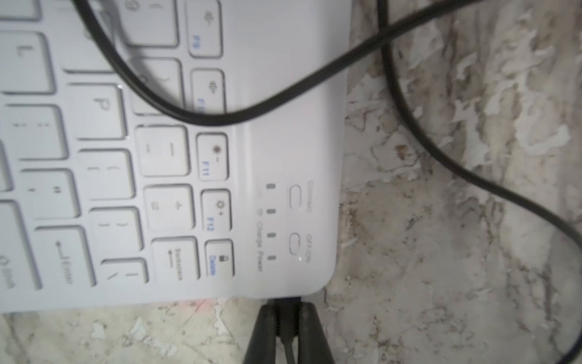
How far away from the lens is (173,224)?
7.6 centimetres

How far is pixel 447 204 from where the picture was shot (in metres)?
0.099

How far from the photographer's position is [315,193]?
7.9 centimetres

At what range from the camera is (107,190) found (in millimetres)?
71

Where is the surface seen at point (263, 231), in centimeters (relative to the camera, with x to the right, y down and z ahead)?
(-0.9, 1.5, 8.0)

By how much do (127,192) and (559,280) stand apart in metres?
0.185

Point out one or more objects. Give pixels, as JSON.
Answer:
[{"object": "black cable", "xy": [309, 82]}]

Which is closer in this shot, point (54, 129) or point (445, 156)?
point (54, 129)

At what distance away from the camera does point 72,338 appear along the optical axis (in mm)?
88

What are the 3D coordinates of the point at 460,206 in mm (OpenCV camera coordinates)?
(66, 9, 100)

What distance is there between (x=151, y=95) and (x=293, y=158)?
0.043 m

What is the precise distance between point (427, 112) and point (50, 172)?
0.120 meters

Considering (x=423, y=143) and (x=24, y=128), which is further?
(x=423, y=143)

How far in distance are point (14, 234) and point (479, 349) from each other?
0.191 metres

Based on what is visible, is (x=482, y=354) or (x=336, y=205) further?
(x=482, y=354)

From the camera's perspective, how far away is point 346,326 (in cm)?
10.6

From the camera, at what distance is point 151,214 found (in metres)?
0.074

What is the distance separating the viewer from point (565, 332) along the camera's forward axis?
5.12 inches
